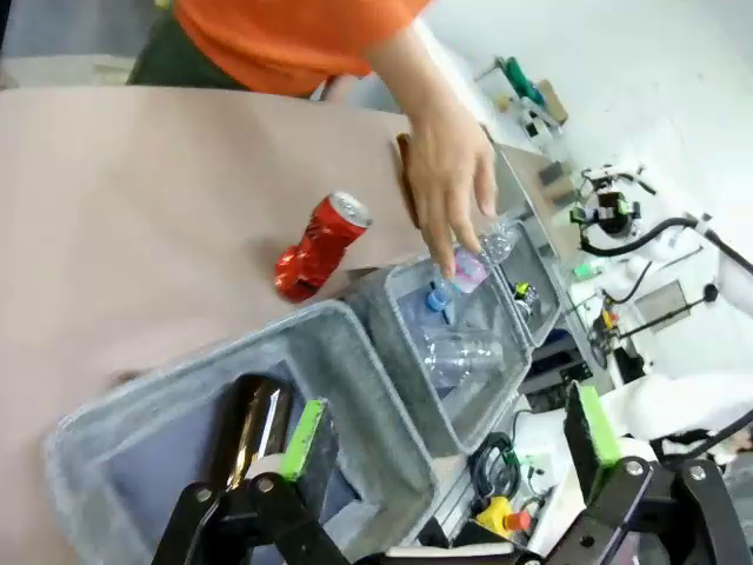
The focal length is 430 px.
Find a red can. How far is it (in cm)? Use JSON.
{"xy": [341, 218], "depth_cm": 38.9}
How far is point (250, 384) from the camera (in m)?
0.33
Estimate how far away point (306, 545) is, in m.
0.07
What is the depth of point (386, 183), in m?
0.72
